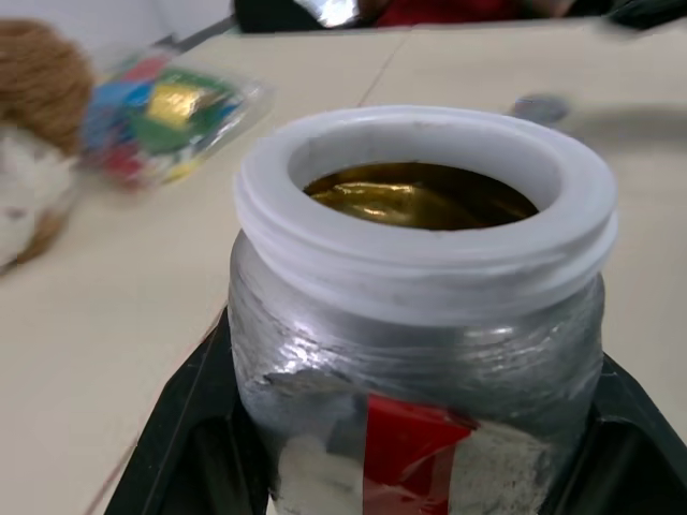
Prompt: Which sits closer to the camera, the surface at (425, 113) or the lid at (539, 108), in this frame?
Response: surface at (425, 113)

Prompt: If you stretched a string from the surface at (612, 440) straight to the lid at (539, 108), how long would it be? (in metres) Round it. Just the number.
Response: 0.41

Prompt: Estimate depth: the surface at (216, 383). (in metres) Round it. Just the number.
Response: 0.06

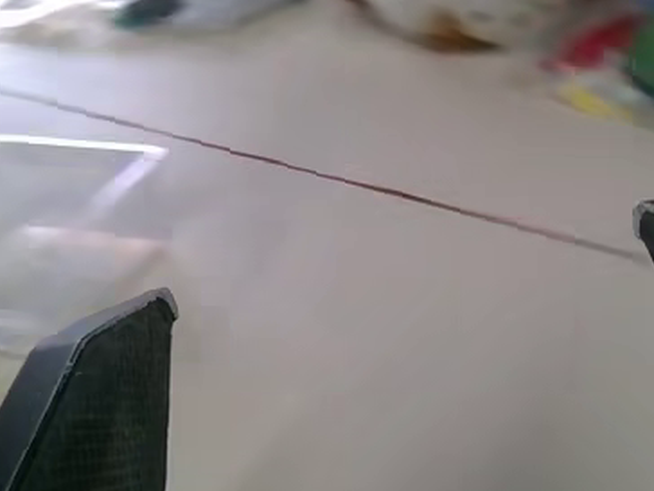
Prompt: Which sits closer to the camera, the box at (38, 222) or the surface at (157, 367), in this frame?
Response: surface at (157, 367)

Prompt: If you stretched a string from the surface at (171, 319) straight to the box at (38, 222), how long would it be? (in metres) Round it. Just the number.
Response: 0.22

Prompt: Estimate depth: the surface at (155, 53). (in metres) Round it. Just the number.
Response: 0.49

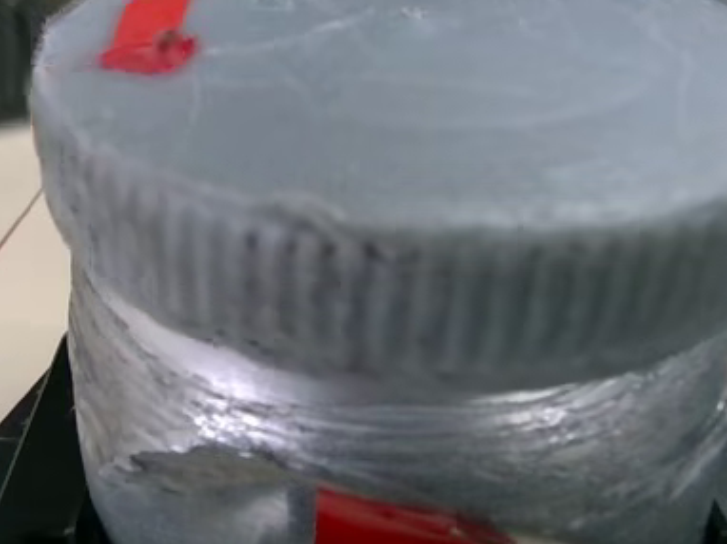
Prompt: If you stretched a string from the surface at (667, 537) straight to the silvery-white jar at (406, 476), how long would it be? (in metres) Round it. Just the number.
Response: 0.02

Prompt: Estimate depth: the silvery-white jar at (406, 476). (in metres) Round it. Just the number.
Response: 0.05

